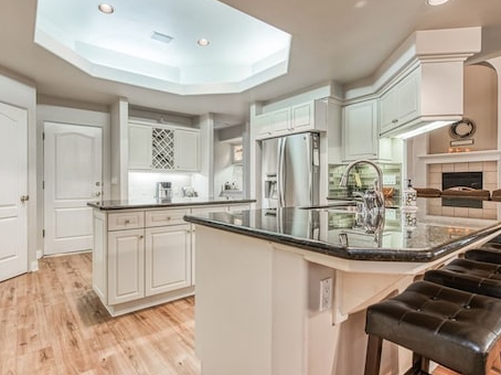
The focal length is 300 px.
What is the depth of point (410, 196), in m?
2.250
